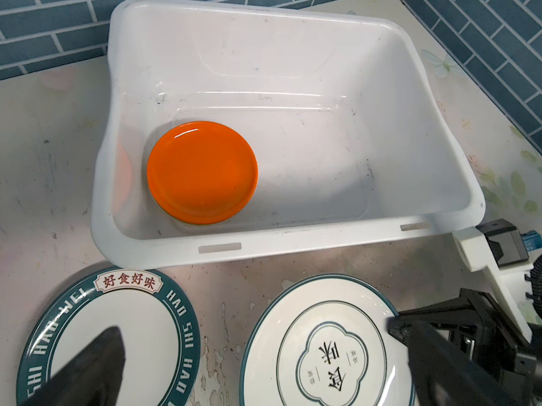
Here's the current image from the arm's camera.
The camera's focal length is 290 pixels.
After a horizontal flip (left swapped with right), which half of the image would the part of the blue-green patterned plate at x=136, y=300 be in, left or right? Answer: Right
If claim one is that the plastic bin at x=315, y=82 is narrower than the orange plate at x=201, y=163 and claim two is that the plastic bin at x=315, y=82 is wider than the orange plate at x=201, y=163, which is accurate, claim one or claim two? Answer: Claim two
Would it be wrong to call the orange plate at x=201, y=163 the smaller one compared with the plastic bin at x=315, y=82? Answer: No
